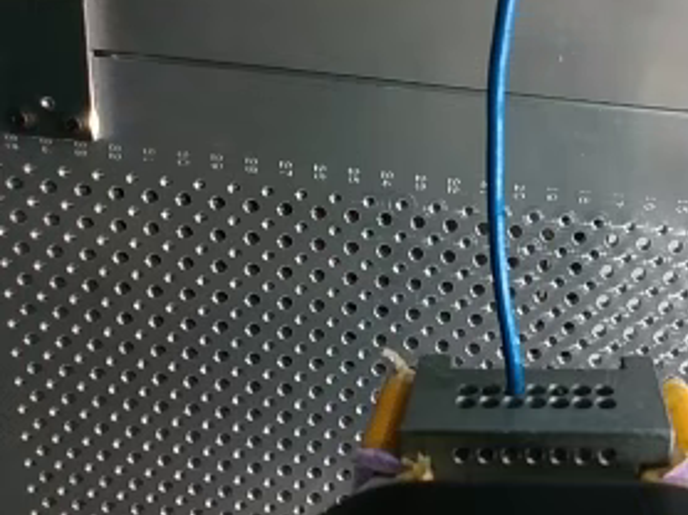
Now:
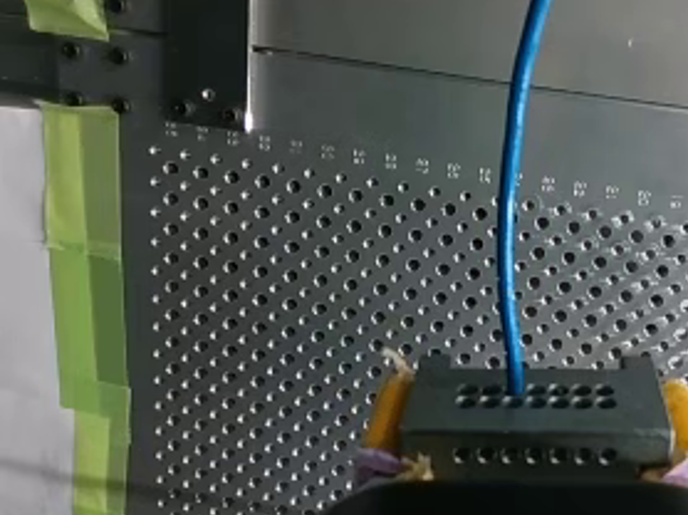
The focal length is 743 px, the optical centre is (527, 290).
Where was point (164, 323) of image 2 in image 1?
[24, 348]
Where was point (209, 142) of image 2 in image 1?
[54, 154]
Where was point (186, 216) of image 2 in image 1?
[37, 234]
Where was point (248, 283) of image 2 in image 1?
[113, 301]
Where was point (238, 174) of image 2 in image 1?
[90, 186]
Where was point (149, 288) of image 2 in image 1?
[6, 312]
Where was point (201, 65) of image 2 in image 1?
[36, 72]
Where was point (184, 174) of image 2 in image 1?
[30, 189]
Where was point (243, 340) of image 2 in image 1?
[111, 362]
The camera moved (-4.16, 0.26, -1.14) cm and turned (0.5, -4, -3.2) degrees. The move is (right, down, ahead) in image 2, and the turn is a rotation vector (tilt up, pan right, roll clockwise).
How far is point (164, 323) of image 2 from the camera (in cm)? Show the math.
Same point in image 1: (24, 348)
Lens distortion: small
With the camera's turn undone = (24, 348) rotated by (-0.5, 4, 3.2) degrees = (94, 326)
Shift in x = 94 - 164 = -70 px
Pixels from centre = 94 - 527 = -433 px
Depth = (focal length * move right - pixels from centre * move ahead) / shift = (743 * (-4.16) - (-433) * (-1.14)) / (-70) = (-3090.88 - 493.62) / (-70) = -3584.5 / (-70) = 51.2 cm
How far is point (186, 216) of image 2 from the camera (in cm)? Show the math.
Same point in image 1: (37, 234)
Lens distortion: small
With the camera's turn undone = (37, 234) rotated by (-0.5, 4, 3.2) degrees = (112, 218)
Shift in x = 112 - 186 = -74 px
Pixels from centre = 112 - 527 = -415 px
Depth = (focal length * move right - pixels from centre * move ahead) / shift = (743 * (-4.16) - (-415) * (-1.14)) / (-74) = (-3090.88 - 473.1) / (-74) = -3563.98 / (-74) = 48.2 cm
